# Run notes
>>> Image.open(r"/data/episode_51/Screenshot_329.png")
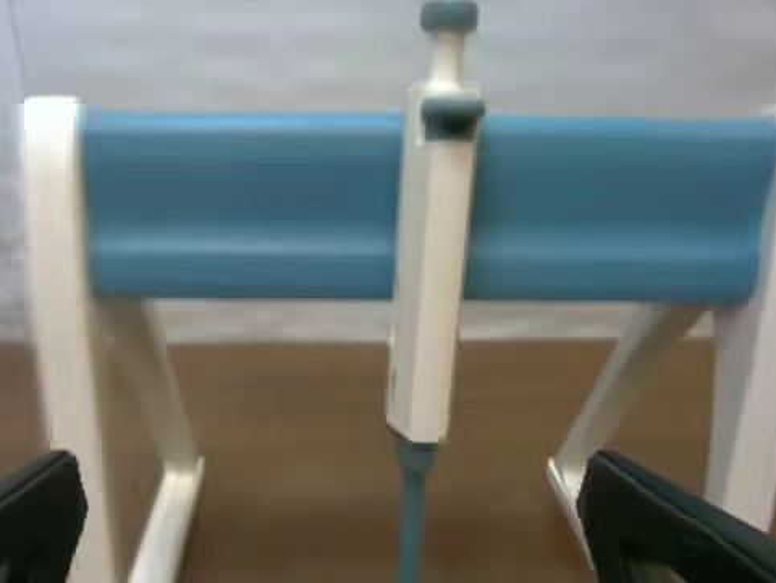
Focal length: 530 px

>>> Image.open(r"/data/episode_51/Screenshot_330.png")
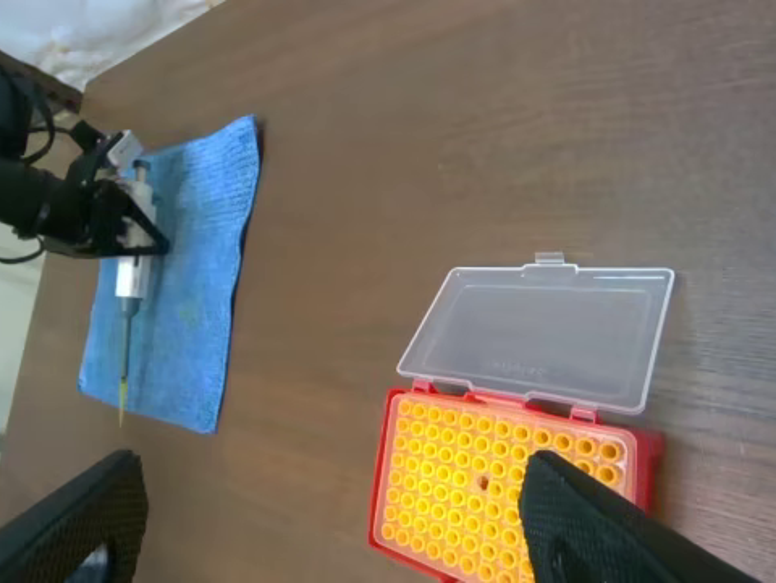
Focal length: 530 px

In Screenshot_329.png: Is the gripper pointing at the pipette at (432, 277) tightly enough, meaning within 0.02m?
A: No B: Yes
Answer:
A
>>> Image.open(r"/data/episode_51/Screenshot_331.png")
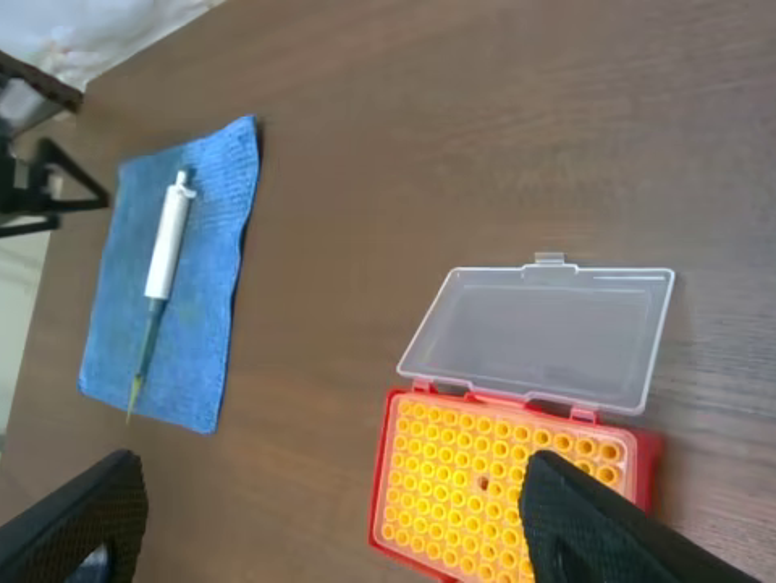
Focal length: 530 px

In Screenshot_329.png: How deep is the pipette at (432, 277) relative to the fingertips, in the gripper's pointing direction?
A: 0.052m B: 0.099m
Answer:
B
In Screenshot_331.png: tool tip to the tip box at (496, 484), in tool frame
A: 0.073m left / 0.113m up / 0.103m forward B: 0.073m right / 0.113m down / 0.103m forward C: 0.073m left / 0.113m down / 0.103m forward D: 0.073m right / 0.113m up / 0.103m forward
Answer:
B
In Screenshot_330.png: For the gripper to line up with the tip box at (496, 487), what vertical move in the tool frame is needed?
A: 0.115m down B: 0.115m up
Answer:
A
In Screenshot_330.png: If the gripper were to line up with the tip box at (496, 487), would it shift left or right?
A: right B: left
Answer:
A
